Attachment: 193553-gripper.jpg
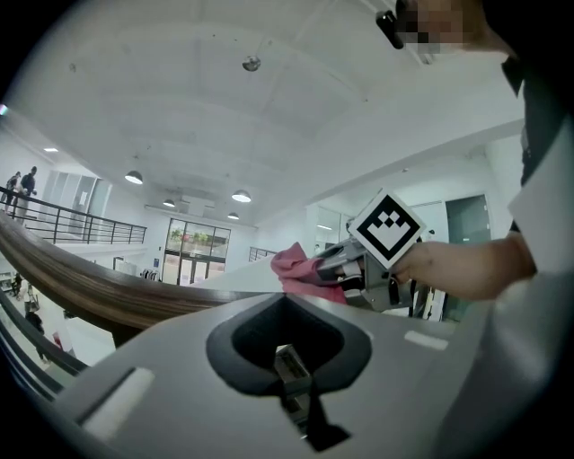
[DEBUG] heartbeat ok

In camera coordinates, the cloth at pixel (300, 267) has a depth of 0.2 m.
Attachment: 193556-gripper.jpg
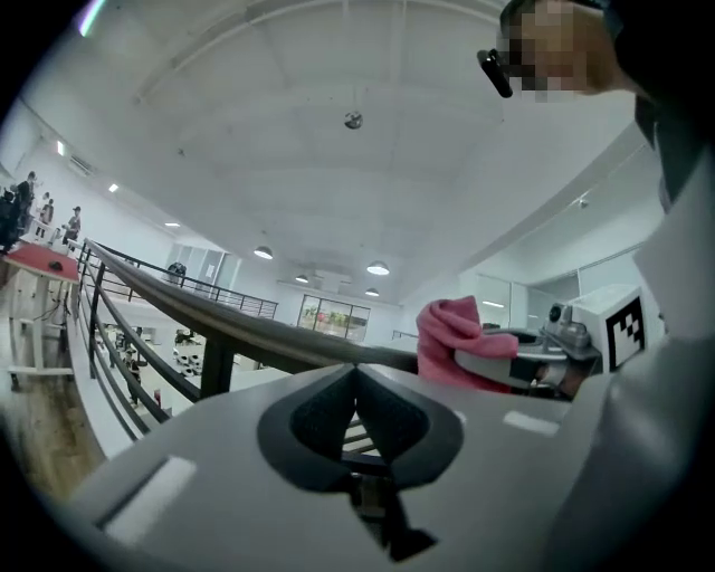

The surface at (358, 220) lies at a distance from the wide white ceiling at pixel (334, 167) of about 1.5 m.
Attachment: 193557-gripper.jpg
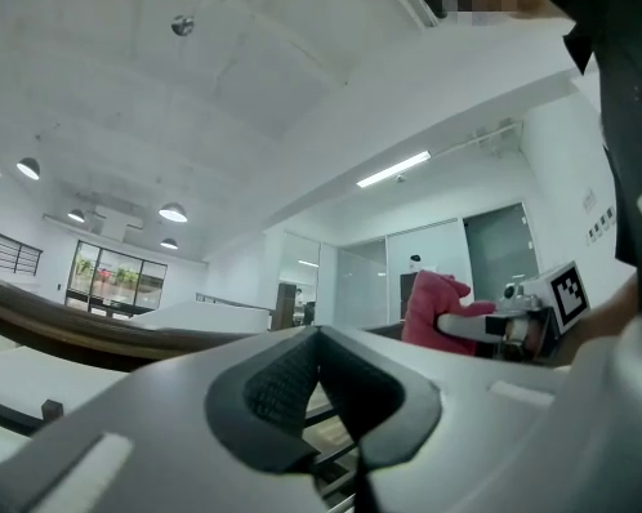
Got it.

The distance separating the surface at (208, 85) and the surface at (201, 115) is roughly 0.5 m.
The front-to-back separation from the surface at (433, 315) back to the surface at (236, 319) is 1.5 m.
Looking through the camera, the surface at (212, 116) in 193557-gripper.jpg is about 2.1 m away.
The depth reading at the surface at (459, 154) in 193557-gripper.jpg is 2.2 m.
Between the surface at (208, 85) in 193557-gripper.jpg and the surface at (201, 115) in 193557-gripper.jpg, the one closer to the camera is the surface at (208, 85) in 193557-gripper.jpg.
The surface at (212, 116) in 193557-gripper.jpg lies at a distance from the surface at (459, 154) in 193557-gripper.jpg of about 3.5 m.
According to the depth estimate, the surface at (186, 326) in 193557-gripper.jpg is 1.4 m from the camera.
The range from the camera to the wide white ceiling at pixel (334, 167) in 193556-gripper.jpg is 2.6 m.
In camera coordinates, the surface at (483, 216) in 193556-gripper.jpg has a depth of 1.7 m.
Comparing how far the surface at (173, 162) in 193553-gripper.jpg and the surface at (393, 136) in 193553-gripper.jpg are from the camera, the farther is the surface at (173, 162) in 193553-gripper.jpg.
